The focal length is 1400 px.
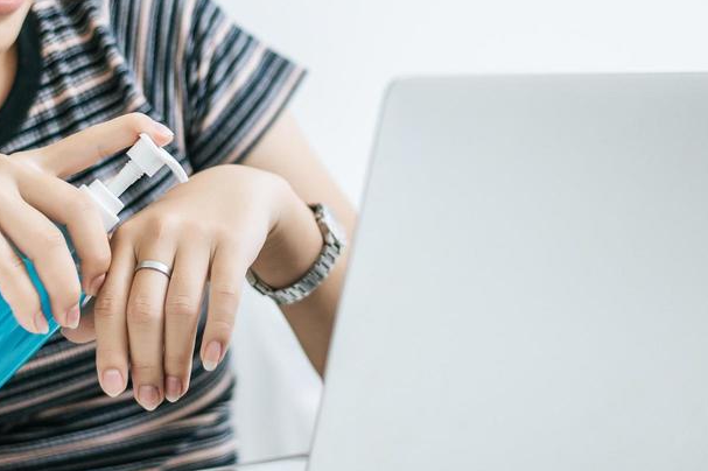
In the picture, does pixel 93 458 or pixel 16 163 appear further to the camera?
pixel 93 458

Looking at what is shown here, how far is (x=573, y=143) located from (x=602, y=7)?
1.18 metres

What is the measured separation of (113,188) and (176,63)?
455 mm

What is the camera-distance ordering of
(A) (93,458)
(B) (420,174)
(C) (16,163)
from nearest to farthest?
(B) (420,174), (C) (16,163), (A) (93,458)

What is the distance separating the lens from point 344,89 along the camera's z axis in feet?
5.71

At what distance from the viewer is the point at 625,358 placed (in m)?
0.72

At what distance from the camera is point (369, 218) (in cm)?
56

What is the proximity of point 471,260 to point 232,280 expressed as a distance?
0.14 meters

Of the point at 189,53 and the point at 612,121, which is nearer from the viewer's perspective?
the point at 612,121

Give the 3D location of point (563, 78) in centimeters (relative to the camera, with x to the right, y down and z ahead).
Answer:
(9, -7, 62)

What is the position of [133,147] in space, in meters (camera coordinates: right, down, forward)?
(-0.11, -0.04, 0.67)

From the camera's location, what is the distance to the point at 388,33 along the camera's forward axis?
5.70 ft

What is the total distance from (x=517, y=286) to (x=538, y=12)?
1176 millimetres

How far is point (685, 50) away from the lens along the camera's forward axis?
1.79m

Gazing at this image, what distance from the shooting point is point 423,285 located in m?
0.60

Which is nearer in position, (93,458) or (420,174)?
(420,174)

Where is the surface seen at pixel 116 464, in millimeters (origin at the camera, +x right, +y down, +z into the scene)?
(-181, 173, 1066)

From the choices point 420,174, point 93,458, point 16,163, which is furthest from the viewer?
point 93,458

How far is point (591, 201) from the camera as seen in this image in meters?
0.66

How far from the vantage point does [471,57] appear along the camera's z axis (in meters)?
1.77

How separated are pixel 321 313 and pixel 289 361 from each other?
10.7 inches

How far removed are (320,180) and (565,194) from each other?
1.70 feet

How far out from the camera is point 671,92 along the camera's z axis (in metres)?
0.67
